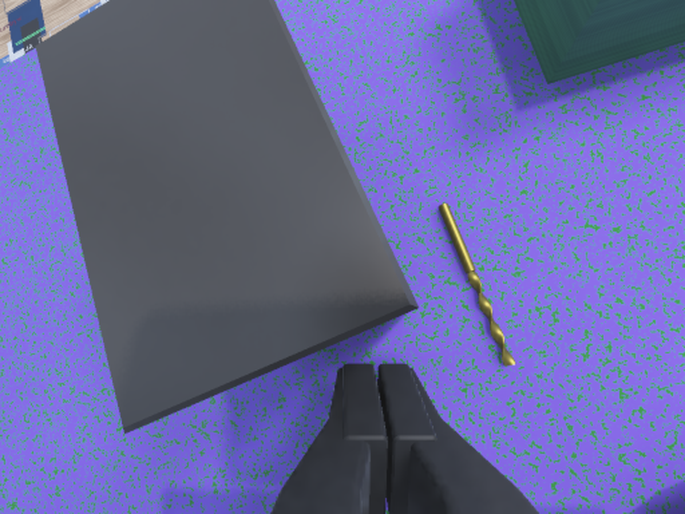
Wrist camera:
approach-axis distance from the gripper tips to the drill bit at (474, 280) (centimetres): 1.3
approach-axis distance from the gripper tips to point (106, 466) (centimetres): 1.6
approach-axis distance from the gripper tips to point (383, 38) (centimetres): 5.4
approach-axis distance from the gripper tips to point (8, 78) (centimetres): 9.3
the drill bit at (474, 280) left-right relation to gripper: right
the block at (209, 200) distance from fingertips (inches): 3.0
